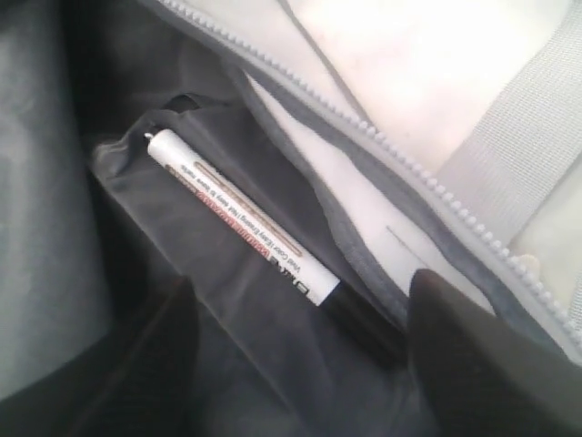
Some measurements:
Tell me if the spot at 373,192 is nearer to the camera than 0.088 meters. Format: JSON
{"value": false}

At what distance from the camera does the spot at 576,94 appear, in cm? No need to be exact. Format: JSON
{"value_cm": 19}

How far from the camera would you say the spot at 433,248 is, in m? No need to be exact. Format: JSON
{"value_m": 0.17}

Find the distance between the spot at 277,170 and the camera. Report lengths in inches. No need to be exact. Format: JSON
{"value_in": 7}

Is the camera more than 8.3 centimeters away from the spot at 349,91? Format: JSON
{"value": true}

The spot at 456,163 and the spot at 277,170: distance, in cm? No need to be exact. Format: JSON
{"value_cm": 8}

